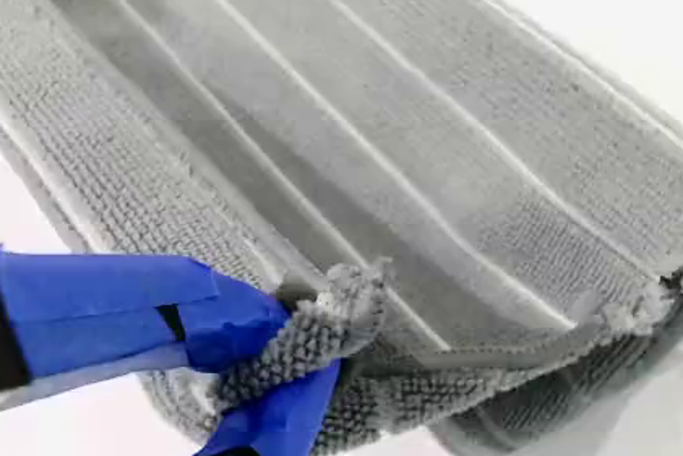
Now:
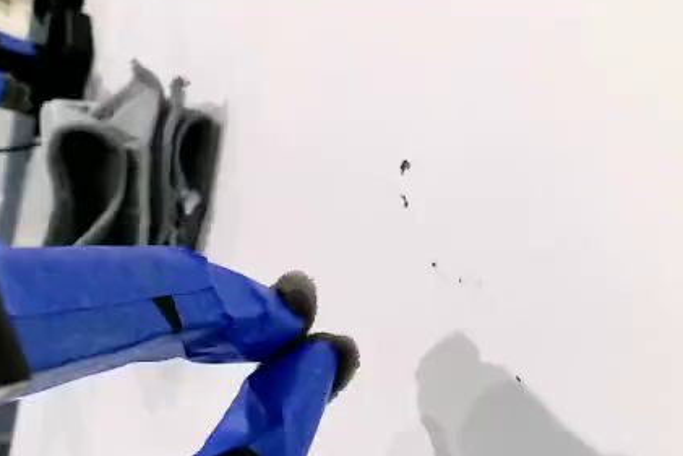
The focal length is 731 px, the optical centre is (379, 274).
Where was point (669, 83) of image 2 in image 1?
out of view
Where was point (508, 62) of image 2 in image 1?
out of view
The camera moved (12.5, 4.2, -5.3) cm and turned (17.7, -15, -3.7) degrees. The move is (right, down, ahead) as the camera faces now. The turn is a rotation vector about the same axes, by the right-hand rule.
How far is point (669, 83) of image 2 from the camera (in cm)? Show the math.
In image 1: out of view, so can't triangulate
Depth ≈ 11.2 cm
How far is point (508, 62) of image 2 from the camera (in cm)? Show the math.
In image 1: out of view, so can't triangulate
Depth ≈ 14.2 cm
